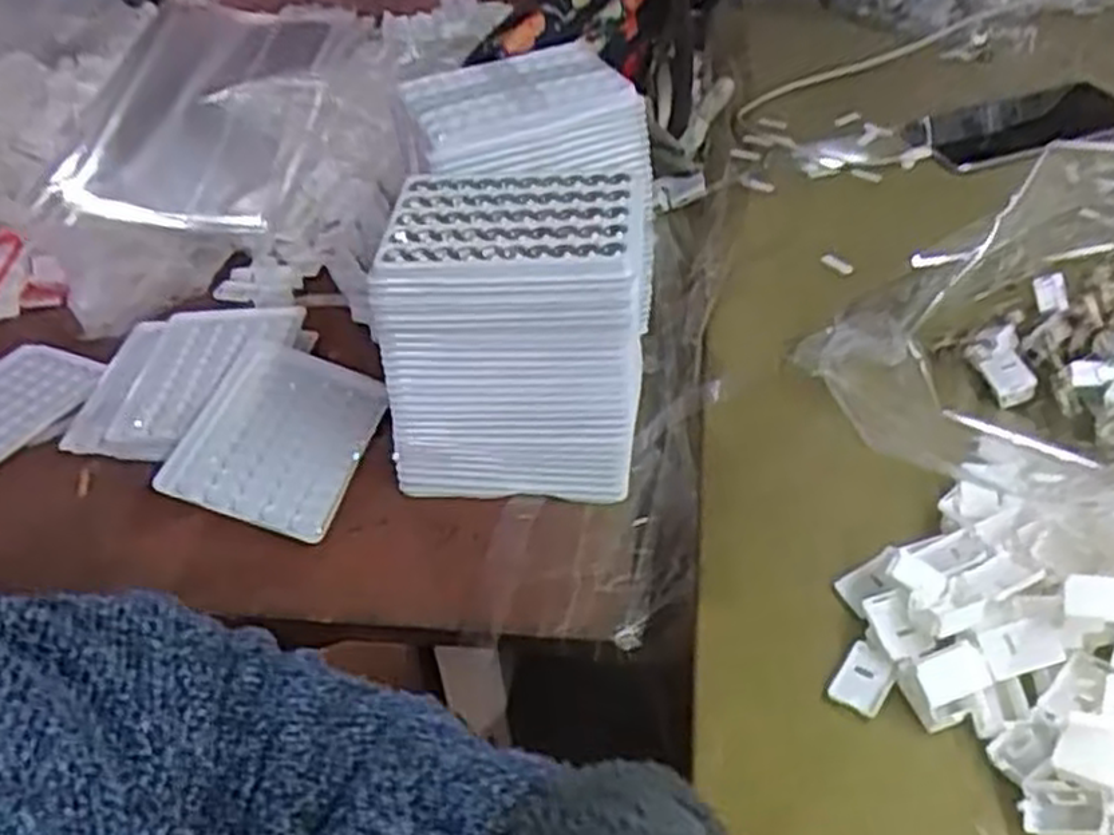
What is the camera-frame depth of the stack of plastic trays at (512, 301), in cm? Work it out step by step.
Edges: (510, 57), (510, 496)
Real span parallel to the image plane ≈ 25.5 cm
Span in pixels = 496 - 57 = 439 px
Focal length ≈ 1000 px
Distance = focal length * real span / span in pixels = 1000 * 25.5 / 439 = 58.1 cm
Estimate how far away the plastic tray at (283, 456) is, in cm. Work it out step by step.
Edges: (310, 354), (230, 517)
Real span parallel to the image plane ≈ 10.5 cm
Span in pixels = sqrt((310 - 230)^2 + (517 - 354)^2) = 182 px
Distance = focal length * real span / span in pixels = 1000 * 10.5 / 182 = 57.7 cm
